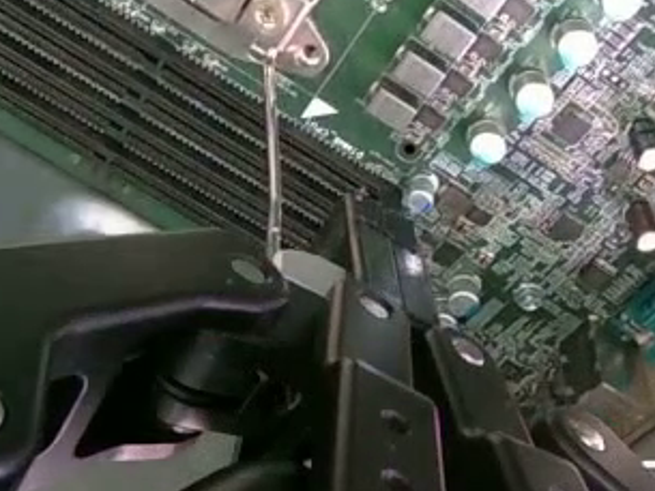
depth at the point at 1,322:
8.2 centimeters
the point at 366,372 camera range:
9.9 centimeters
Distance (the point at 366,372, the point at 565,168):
12.0 centimeters
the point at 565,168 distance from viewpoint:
20.2 centimeters
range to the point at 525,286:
22.0 centimeters
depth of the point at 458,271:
22.1 centimeters
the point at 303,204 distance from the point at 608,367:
8.6 centimeters
